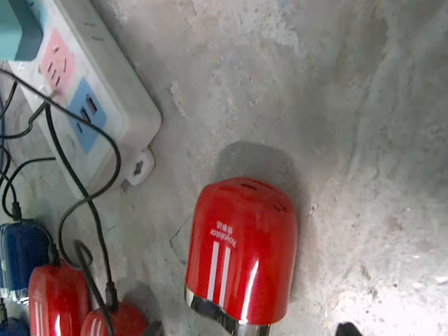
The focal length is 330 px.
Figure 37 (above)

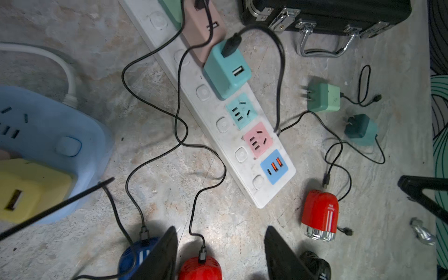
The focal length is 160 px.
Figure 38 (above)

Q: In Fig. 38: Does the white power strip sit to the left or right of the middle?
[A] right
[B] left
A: B
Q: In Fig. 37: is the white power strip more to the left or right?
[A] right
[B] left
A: B
